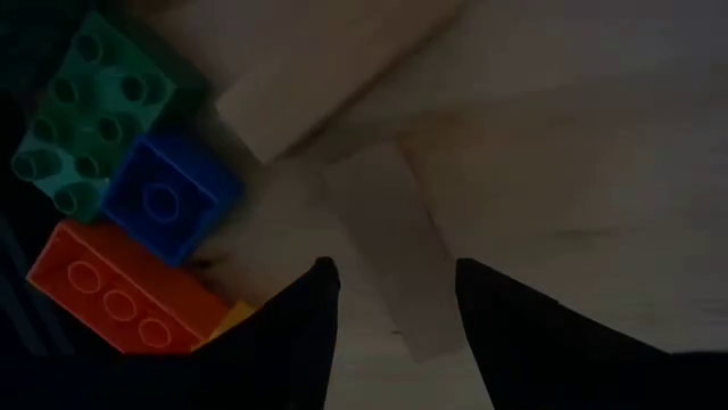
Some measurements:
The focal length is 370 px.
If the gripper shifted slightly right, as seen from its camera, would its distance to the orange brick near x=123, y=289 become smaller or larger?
larger
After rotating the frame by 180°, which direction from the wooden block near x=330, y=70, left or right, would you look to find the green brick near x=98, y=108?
right
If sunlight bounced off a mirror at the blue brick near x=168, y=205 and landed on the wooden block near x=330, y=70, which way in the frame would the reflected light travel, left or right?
right
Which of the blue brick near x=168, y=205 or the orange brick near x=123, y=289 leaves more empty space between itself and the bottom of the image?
the blue brick
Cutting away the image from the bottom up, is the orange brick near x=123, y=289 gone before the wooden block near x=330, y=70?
yes
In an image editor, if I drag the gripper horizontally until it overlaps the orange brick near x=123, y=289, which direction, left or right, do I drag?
left
